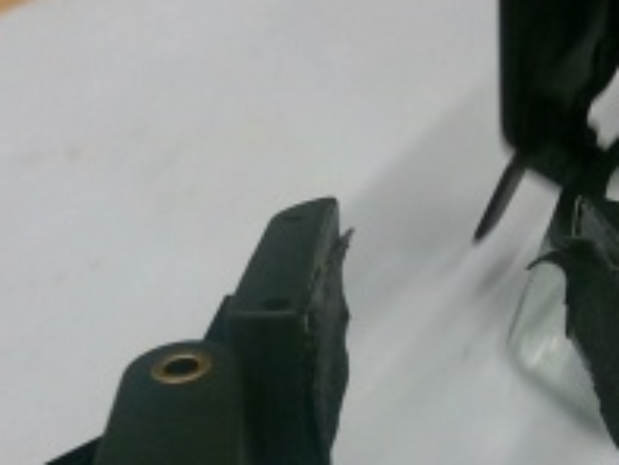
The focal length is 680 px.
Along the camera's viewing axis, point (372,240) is 297 mm out.
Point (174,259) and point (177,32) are 163 mm apart.
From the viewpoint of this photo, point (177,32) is 398 mm away.
